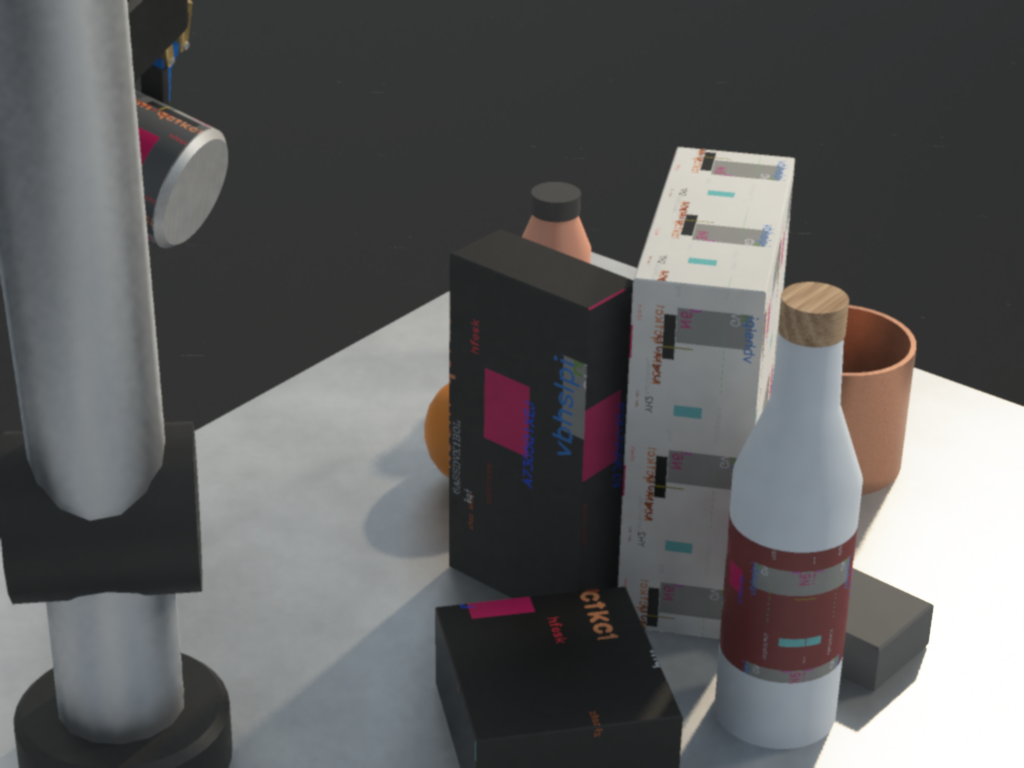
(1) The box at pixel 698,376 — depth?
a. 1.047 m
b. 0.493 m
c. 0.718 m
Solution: a.
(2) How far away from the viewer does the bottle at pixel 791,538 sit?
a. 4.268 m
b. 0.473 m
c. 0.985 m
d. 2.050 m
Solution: c.
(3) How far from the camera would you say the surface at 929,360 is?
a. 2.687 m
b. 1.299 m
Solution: a.
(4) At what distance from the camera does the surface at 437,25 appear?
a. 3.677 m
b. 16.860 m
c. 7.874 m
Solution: a.
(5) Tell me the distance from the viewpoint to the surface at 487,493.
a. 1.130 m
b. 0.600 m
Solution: a.
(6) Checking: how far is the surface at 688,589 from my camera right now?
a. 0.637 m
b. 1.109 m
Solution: b.
